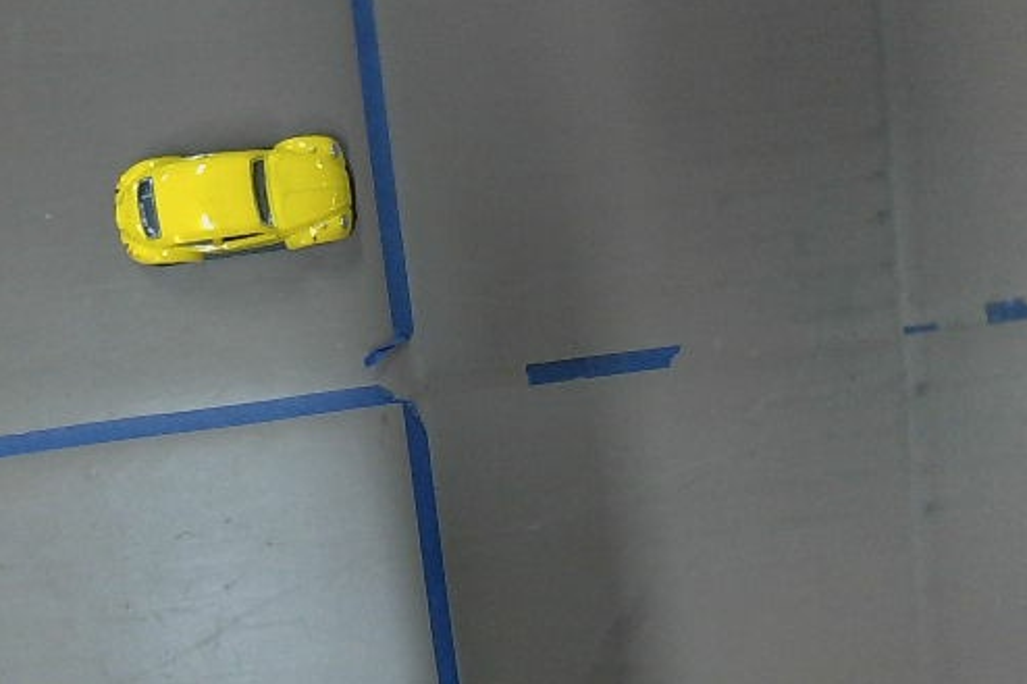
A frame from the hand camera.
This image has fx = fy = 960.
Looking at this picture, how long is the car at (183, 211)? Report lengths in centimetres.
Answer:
around 10.6 centimetres
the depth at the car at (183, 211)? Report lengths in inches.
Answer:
16.5 inches, roughly.
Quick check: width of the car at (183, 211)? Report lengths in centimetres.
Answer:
About 4.3 centimetres.
